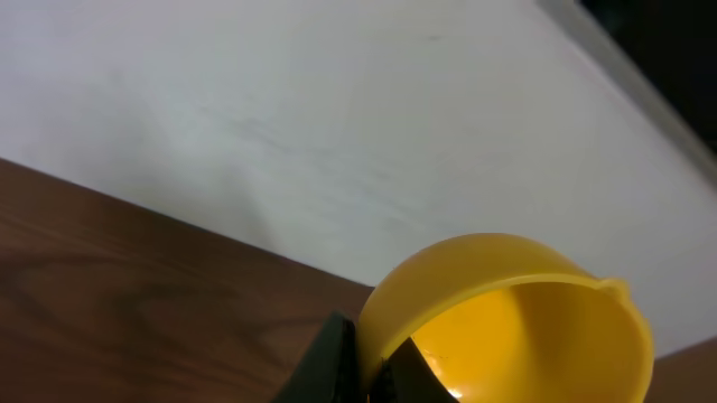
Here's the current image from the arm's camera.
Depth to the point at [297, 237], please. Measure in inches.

16.4 inches

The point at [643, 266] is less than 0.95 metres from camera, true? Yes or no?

yes

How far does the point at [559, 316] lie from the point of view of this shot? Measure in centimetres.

9.4 centimetres

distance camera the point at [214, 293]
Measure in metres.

0.357 metres

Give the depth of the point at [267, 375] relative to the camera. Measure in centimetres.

34.1 centimetres

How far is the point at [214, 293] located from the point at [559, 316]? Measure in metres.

0.334 metres

